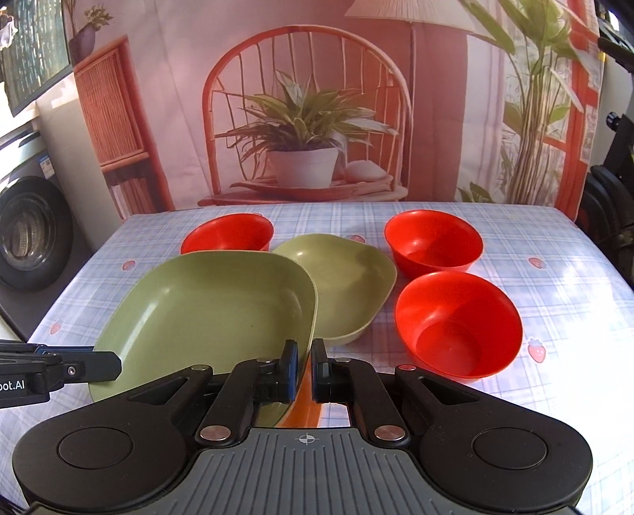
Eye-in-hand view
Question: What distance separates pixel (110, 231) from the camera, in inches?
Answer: Close to 47.8 in.

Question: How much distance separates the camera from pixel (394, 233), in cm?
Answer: Roughly 34.0 cm from the viewpoint.

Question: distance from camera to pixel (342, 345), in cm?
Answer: 27.6 cm.

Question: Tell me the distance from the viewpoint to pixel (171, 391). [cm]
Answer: It's about 7.5 cm away.

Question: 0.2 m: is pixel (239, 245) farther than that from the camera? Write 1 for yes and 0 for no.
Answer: 1

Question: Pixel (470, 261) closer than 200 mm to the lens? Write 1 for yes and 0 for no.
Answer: 0

